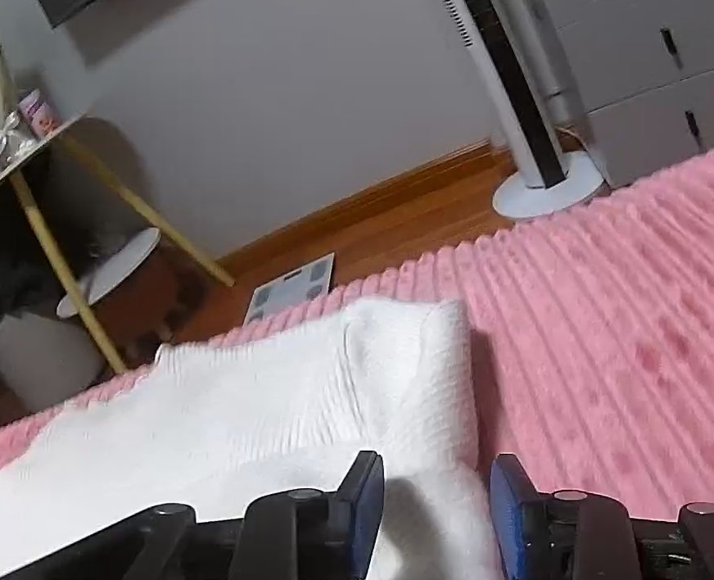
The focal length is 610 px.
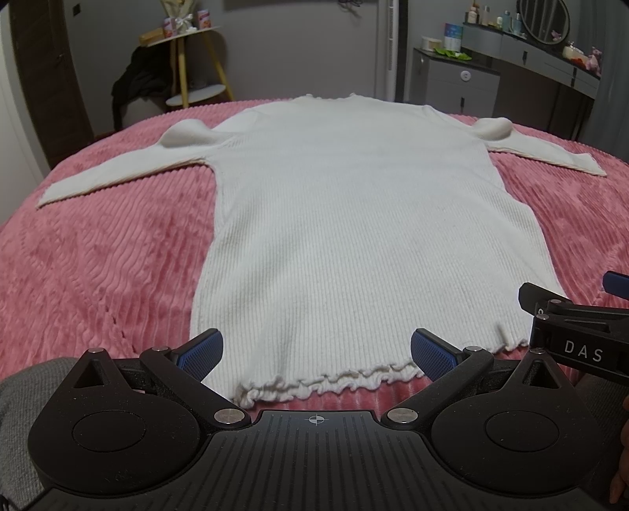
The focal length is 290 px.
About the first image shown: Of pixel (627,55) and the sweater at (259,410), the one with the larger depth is pixel (627,55).
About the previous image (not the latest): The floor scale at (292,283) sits 1.591 m from the camera.
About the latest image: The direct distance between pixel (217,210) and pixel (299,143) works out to 0.180 m.
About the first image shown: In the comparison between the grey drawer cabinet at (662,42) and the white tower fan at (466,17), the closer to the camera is the grey drawer cabinet.
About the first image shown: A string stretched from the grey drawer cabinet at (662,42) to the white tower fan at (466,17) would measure 0.396 m.
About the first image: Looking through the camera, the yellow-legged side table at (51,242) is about 1.410 m away.
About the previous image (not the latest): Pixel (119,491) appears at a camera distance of 0.289 m.
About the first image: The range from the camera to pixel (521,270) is 0.291 m.
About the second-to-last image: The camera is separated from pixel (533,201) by 1.317 m.
